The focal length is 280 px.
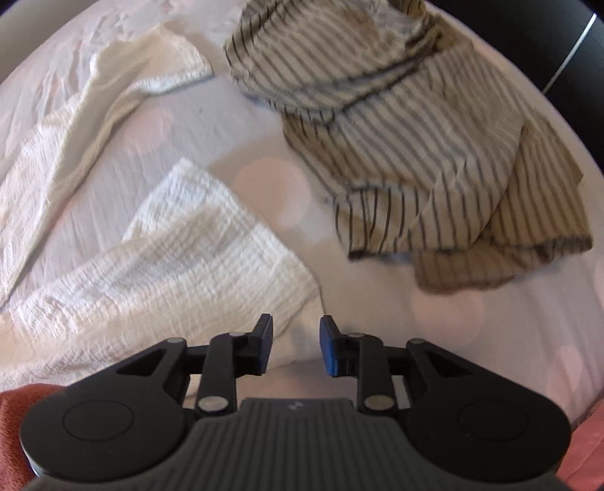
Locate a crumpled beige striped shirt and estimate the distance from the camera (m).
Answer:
(415, 151), 0.218 m

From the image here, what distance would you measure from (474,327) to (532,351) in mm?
86

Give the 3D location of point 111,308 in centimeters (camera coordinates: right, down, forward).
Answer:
(-17.7, 5.1, 22.4)

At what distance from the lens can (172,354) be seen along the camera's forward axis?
0.078m

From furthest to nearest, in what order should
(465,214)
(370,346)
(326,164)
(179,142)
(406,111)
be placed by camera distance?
(179,142)
(326,164)
(406,111)
(465,214)
(370,346)

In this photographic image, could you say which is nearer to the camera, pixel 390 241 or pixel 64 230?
pixel 390 241

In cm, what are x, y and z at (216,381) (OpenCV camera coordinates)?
(-2.1, 3.2, 6.5)

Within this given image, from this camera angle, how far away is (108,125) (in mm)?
289

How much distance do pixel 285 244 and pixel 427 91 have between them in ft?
0.610

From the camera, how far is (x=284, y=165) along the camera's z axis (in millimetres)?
256

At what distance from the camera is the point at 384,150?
0.235m

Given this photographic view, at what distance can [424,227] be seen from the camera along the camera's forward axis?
193 millimetres

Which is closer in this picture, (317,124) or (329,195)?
(329,195)

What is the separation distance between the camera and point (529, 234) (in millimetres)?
168

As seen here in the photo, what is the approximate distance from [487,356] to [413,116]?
0.221 m

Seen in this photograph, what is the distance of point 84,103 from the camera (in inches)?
10.74

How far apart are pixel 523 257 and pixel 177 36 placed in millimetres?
552

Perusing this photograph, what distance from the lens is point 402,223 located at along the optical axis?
0.215 meters
